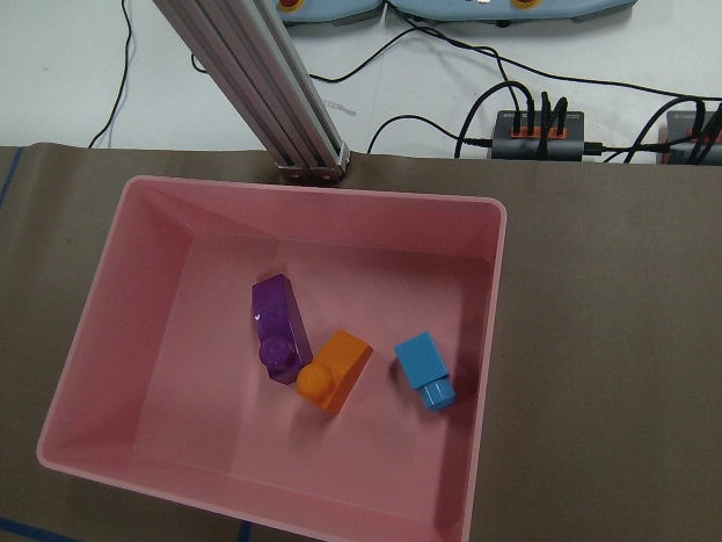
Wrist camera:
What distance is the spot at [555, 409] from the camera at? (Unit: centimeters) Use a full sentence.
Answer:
Seen from the camera, the spot at [555, 409] lies at a depth of 41.8 cm.
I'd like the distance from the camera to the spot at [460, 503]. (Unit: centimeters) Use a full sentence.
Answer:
The camera sees the spot at [460, 503] at a depth of 41.2 cm.
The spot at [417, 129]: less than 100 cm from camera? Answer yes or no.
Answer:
yes
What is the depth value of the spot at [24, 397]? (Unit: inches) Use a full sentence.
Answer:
Measured from the camera, the spot at [24, 397] is 21.3 in away.
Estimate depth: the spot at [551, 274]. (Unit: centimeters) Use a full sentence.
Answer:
Seen from the camera, the spot at [551, 274] lies at a depth of 45.1 cm.
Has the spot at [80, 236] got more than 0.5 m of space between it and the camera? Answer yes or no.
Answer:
yes
